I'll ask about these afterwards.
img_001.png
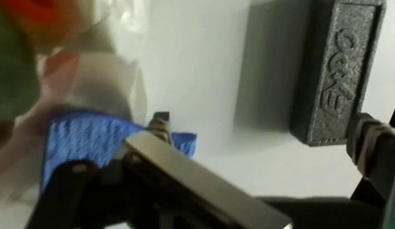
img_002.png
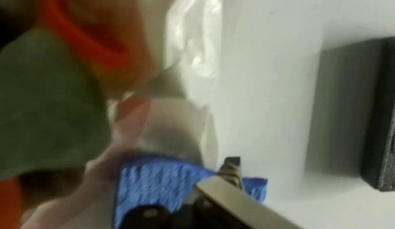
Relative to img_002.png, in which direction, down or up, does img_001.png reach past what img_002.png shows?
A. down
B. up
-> A
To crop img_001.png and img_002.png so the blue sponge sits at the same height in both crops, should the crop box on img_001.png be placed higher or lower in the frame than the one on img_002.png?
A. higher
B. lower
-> A
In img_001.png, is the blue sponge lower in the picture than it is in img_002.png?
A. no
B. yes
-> A
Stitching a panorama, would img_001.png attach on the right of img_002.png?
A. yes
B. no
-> A
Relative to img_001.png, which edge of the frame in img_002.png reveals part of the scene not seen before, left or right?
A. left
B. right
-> A
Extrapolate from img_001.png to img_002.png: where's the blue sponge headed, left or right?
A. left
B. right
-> B
